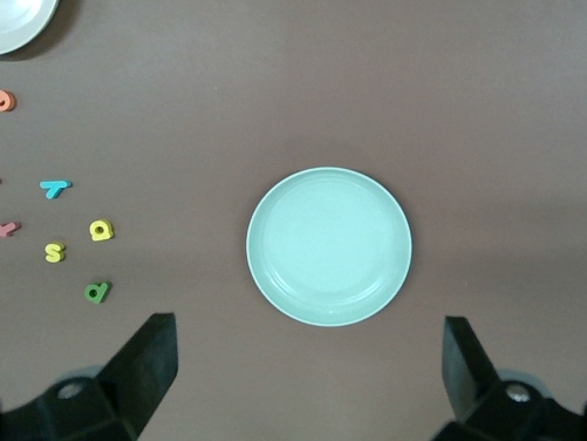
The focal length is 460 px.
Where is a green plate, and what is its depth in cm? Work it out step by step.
Position in the image: (329, 246)
Edge pixels: (246, 246), (411, 246)
Size in the image = 411 - 246 = 165 px
Real size ≈ 20.0 cm
Depth = focal length · real size / size in the image = 460 · 20.0 / 165 = 55.8 cm
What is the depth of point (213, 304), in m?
0.586
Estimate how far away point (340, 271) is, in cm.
56.7
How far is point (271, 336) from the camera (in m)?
0.588
